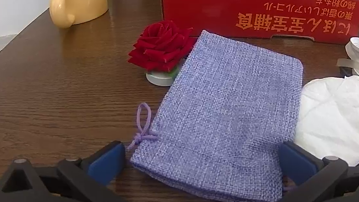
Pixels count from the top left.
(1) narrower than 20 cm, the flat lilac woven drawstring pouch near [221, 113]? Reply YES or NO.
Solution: YES
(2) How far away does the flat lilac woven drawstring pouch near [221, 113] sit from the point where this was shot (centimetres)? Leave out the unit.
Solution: 17
